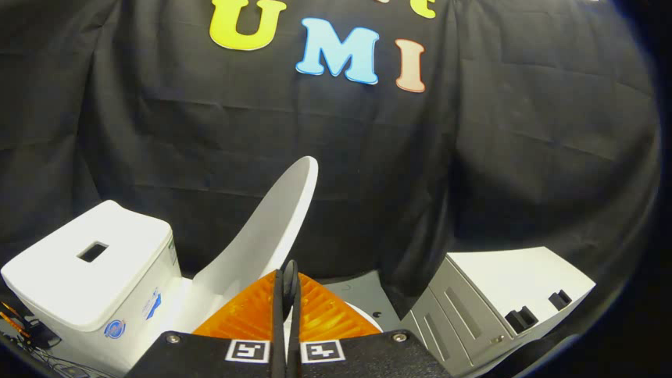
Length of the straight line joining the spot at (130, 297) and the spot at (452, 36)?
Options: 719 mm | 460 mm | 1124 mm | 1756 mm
1756 mm
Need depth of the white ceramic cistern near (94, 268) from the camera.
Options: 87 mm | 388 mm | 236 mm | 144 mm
236 mm
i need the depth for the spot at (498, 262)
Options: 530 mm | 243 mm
530 mm
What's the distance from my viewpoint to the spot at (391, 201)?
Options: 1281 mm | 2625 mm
1281 mm
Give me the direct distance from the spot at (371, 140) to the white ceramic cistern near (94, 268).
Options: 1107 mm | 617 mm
1107 mm
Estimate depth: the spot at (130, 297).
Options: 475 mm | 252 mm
252 mm
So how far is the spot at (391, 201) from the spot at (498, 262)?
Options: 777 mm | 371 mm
777 mm
